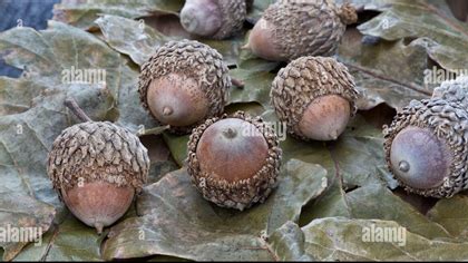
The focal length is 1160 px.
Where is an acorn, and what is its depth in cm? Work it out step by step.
Location: (97, 169)
Edges: (74, 101), (109, 224)
Size in the image = √((109 - 74)² + (224 - 101)²) = 128 px
True size ≈ 3.1 cm
Distance = focal length · true size / size in the image = 1160 · 3.1 / 128 = 28.1 cm
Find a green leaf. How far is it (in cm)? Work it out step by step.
Location: (207, 221)
Edges: (105, 243), (325, 185)
Size in the image = √((325 - 105)² + (243 - 185)²) = 228 px
True size ≈ 5.5 cm
Distance = focal length · true size / size in the image = 1160 · 5.5 / 228 = 28.0 cm
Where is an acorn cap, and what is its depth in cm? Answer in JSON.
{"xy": [435, 147], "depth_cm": 28.9}
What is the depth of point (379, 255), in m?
0.265
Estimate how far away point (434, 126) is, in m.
0.290
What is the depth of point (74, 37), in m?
0.340
